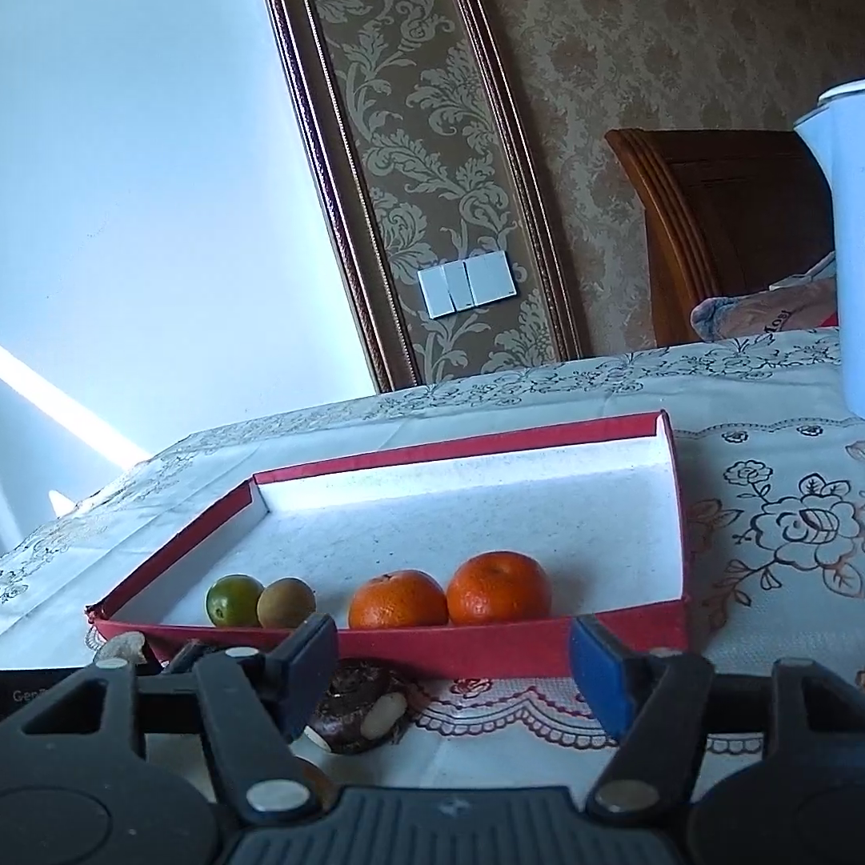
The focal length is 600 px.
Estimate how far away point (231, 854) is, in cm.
4.7
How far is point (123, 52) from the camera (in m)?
0.769
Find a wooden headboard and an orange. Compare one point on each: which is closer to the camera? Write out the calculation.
Wooden headboard: pixel (734, 206), depth ≈ 115.6 cm
Orange: pixel (499, 585), depth ≈ 24.0 cm
Comparison: 24.0 < 115.6
Answer: orange
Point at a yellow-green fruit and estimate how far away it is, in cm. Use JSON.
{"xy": [286, 602], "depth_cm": 28.9}
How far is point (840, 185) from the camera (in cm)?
30.3
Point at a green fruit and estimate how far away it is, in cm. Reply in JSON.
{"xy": [232, 599], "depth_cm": 29.6}
